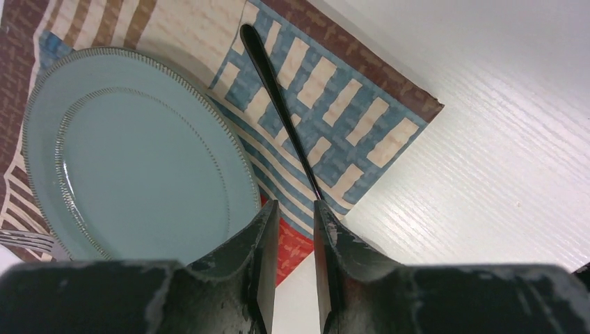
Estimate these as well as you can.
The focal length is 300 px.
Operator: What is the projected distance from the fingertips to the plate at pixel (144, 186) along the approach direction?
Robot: 2.5 in
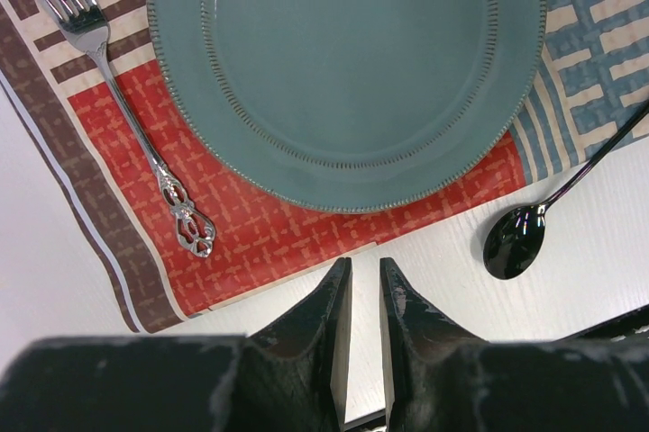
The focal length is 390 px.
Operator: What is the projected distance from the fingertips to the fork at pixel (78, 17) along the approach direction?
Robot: 6.1 in
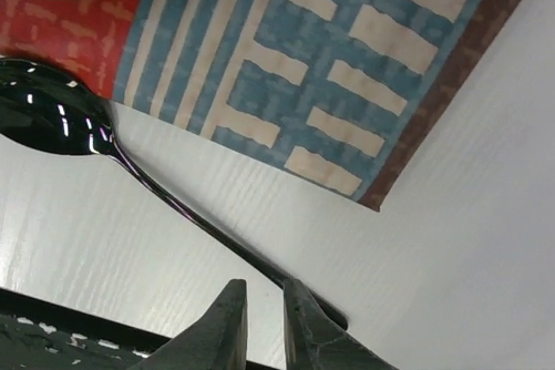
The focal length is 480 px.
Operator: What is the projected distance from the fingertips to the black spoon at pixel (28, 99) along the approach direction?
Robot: 2.8 in
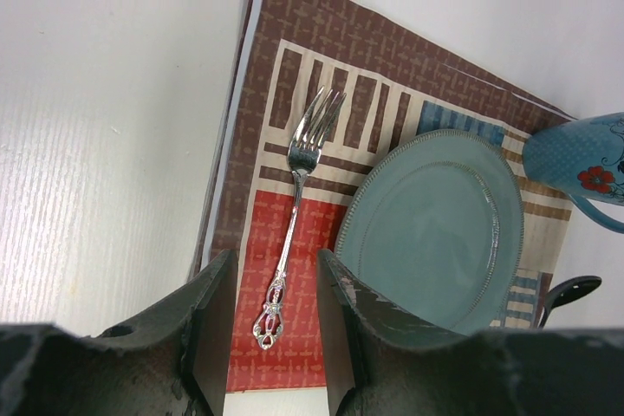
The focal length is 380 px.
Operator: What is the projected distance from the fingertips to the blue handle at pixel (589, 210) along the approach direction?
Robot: 6.1 in
